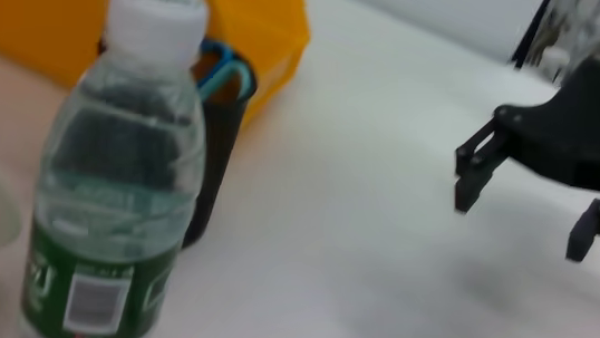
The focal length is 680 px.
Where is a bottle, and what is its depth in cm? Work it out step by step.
Position in the image: (121, 179)
Edge pixels: (41, 161), (193, 209)
Span in the image = sqrt((193 - 41)^2 + (209 - 161)^2) = 159 px
Real span: about 5.8 cm
Depth = focal length * real span / span in the image = 680 * 5.8 / 159 = 24.8 cm
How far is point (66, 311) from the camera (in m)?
0.266
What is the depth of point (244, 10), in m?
0.541
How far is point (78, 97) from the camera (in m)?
0.240
